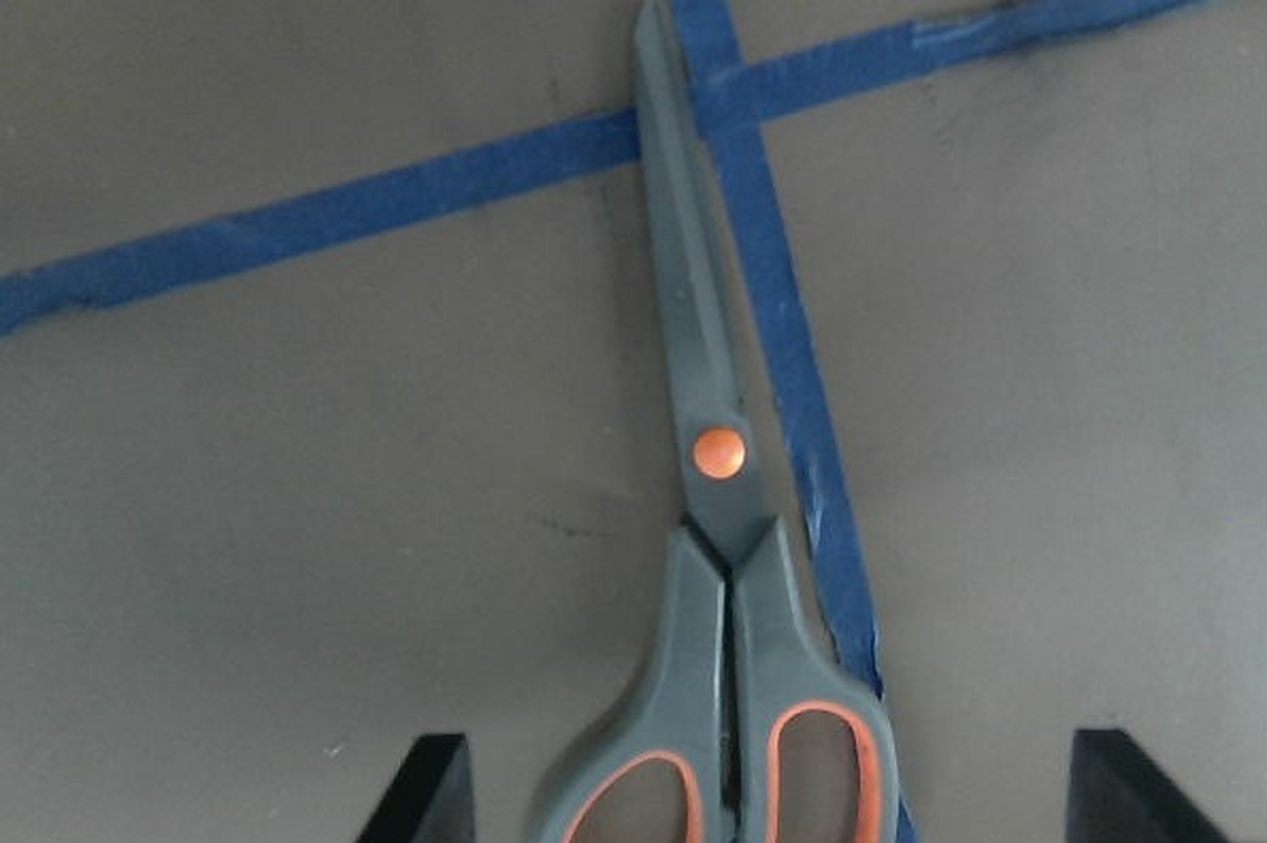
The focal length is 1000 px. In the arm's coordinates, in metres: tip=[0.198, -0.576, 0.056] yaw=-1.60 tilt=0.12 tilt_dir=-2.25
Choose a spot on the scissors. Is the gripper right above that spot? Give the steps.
Scissors: at (735, 671)
Where the gripper would land: (736, 622)
Offset right in the image ≈ 0.000 m
Offset up in the image ≈ -0.013 m
Image right, in the arm's axes = (cos(yaw), sin(yaw)) = (cos(-1.60), sin(-1.60)) = (-0.029, -1.000)
Image up, in the arm's axes = (-sin(yaw), cos(yaw)) = (1.000, -0.029)
Move = offset right × image right + offset up × image up = 0.000 × (-0.029, -1.000) + (-0.013) × (1.000, -0.029) = (-0.013, 0.000) m
New position = tip + move = (0.198, -0.576) + (-0.013, 0.000) = (0.185, -0.576) m
Length of the move = √((-0.013)² + 0.000²) = 0.013 m
Lined up (within 0.02 m)? 0.013 < 0.02, so yes
